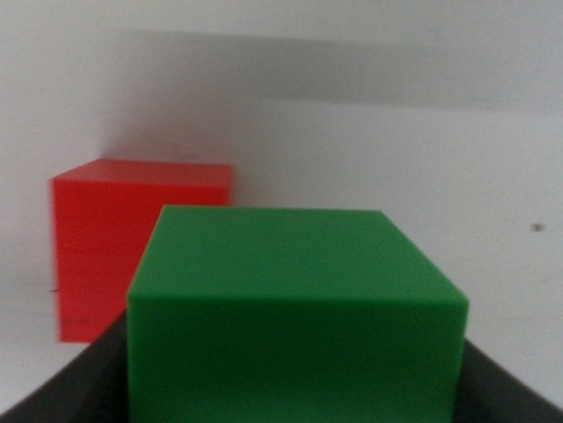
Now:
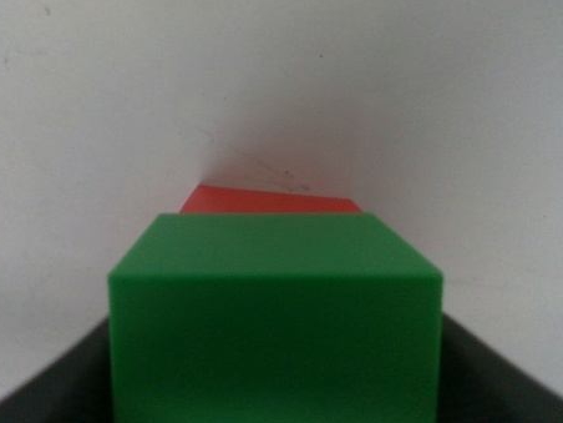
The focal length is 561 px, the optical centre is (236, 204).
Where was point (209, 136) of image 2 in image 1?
[103, 115]
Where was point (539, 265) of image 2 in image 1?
[395, 212]
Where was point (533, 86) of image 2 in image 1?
[378, 57]
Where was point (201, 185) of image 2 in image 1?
[100, 159]
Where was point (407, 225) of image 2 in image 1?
[280, 183]
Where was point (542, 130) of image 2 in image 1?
[389, 95]
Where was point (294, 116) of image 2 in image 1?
[174, 94]
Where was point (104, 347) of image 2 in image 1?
on the gripper
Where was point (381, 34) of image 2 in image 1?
[243, 18]
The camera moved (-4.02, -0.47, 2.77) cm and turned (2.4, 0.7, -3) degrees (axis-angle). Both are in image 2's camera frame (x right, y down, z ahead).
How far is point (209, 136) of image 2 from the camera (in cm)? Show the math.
In image 1: (103, 115)
Lens distortion: small
With the camera's turn undone = (103, 115) rotated by (-2.4, -0.7, 3) degrees = (101, 132)
Parallax in x = 101 − 209 = -108 px
Pixels from centre = 101 − 236 = -135 px
Depth = (focal length × move right − pixels from centre × move ahead) ÷ parallax = (561 × (-4.02) − (-135) × 2.77) ÷ (-108) = (-2255.22 − (-373.95)) ÷ (-108) = -1881.27 ÷ (-108) = 17.4 cm
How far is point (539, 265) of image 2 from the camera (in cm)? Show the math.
In image 1: (395, 212)
Lens distortion: small
With the camera's turn undone = (395, 212) rotated by (-2.4, -0.7, 3) degrees = (387, 244)
Parallax in x = 387 − 539 = -152 px
Pixels from centre = 387 − 236 = 151 px
Depth = (focal length × move right − pixels from centre × move ahead) ÷ parallax = (561 × (-4.02) − 151 × 2.77) ÷ (-152) = (-2255.22 − 418.27) ÷ (-152) = -2673.49 ÷ (-152) = 17.6 cm
